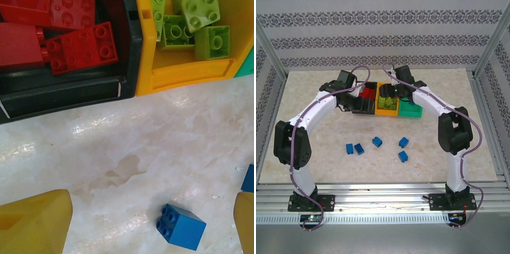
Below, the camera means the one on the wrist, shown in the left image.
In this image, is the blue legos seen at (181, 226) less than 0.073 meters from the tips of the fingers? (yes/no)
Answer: no
